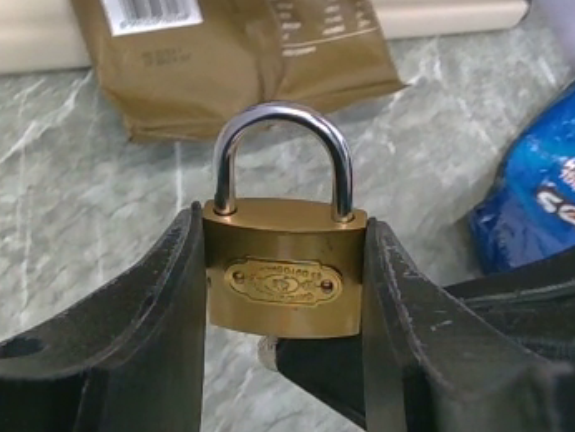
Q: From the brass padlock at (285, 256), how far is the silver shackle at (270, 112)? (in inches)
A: 1.2in.
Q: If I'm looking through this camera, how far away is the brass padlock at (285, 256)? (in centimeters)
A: 14.0cm.
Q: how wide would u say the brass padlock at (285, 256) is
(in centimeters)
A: 3.5cm.
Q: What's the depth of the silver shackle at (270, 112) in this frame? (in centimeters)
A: 13.3cm.
